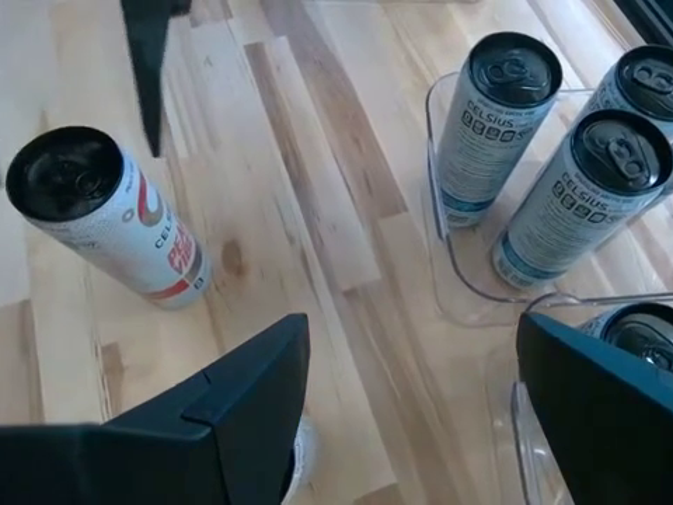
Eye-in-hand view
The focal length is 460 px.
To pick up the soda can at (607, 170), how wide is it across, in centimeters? That'd be about 5.3 centimeters.
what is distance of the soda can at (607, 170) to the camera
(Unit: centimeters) Approximately 23.3 centimeters.
